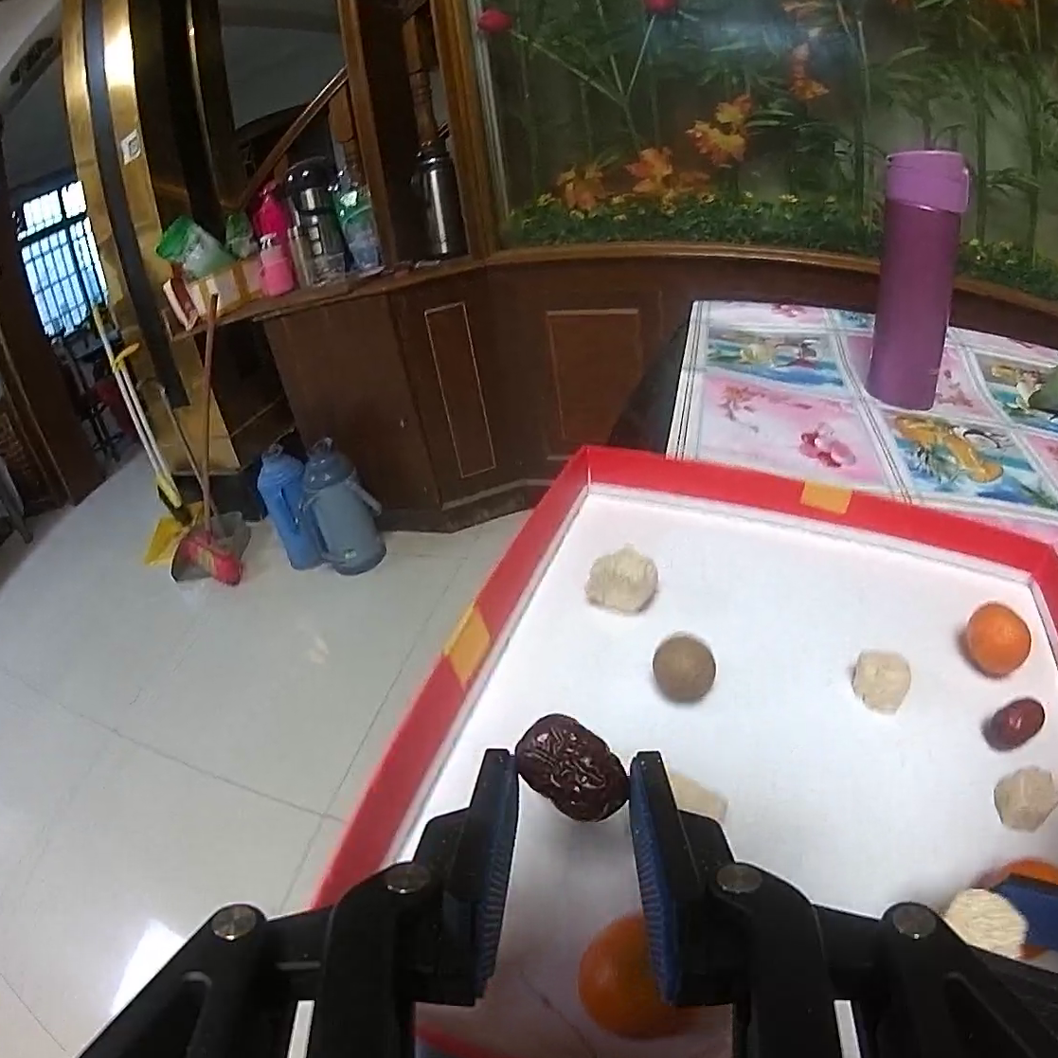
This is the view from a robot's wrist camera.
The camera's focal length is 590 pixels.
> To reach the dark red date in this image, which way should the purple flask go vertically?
Down.
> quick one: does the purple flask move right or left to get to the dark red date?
Left.
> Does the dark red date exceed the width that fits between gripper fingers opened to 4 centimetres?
No.
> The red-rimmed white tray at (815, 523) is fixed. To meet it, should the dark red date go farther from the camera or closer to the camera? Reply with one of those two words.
Farther.
